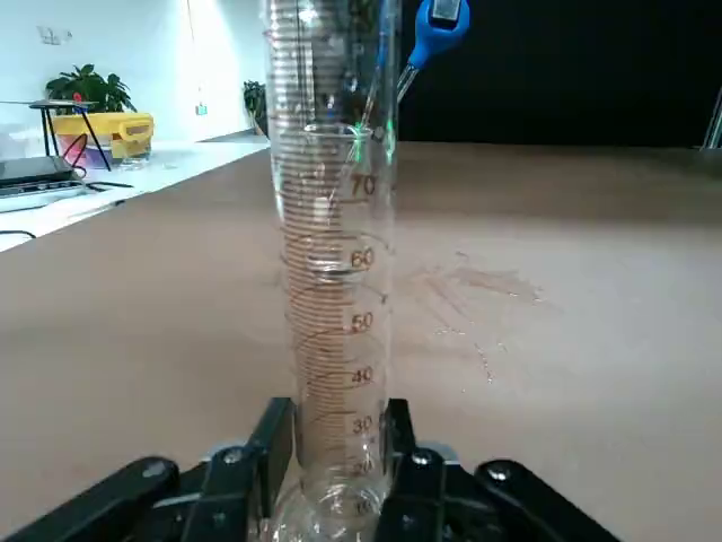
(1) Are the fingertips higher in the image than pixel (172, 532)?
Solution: Yes.
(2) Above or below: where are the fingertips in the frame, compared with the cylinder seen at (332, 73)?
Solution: The fingertips appear below the cylinder seen at (332, 73) in the frame.
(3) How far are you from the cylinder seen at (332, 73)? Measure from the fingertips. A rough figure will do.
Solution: 11 cm away.
